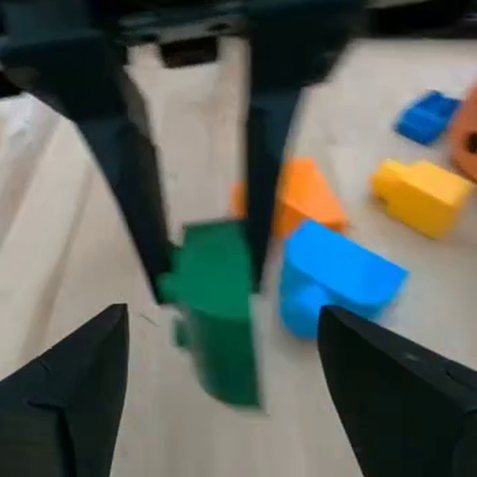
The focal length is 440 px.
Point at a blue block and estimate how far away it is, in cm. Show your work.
Pixel: (335, 273)
Edges: (282, 265), (377, 316)
Span in pixels = √((377 - 282)² + (316 - 265)²) = 108 px
Physical span ≈ 5.4 cm
Distance from the camera = focal length × physical span / span in pixels = 440 × 5.4 / 108 = 22.0 cm
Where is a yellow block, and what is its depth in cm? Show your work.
Pixel: (423, 191)
Edges: (376, 172), (459, 213)
Span in pixels = √((459 - 376)² + (213 - 172)²) = 93 px
Physical span ≈ 5.6 cm
Distance from the camera = focal length × physical span / span in pixels = 440 × 5.6 / 93 = 26.5 cm
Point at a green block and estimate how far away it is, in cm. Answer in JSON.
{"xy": [207, 284], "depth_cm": 11.3}
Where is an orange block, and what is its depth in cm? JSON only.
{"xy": [308, 199], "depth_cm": 27.3}
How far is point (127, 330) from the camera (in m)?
0.099
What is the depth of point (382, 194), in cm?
30.0
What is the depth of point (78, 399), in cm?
6.8
